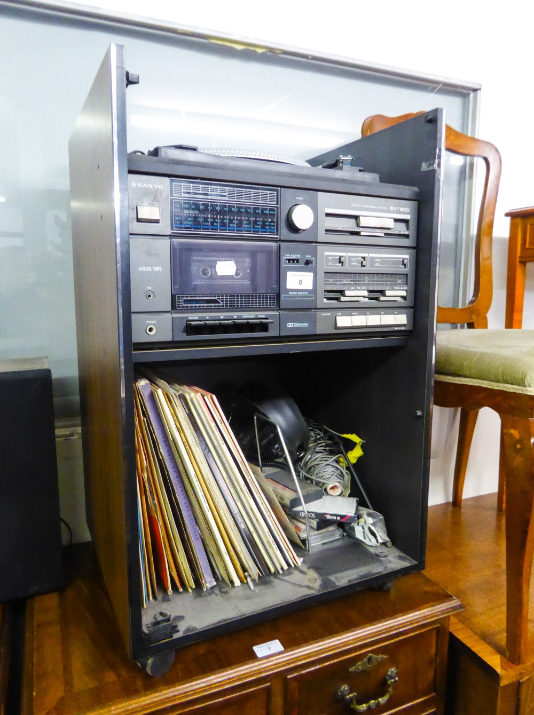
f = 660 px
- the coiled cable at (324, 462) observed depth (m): 1.13
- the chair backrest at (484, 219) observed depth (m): 1.41
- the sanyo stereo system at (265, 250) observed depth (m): 0.86
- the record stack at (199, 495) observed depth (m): 0.88
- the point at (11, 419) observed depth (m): 0.96
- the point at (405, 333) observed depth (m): 0.98
